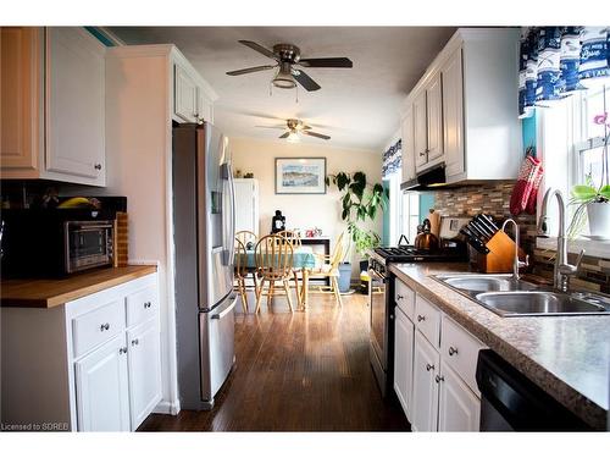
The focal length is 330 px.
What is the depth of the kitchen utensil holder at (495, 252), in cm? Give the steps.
Edge pixels: (468, 255), (526, 255)
Real size: about 29.8 cm
Apparent size = 526 - 468 = 58 px
Distance from the camera = focal length * real size / apparent size = 330 * 29.8 / 58 = 169.6 cm
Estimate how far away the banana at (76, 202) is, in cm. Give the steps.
Edge pixels: (57, 206), (90, 202)
Real size: about 17.1 cm
Apparent size = sqrt((90 - 57)^2 + (206 - 202)^2) = 33 px
Distance from the camera = focal length * real size / apparent size = 330 * 17.1 / 33 = 171.0 cm
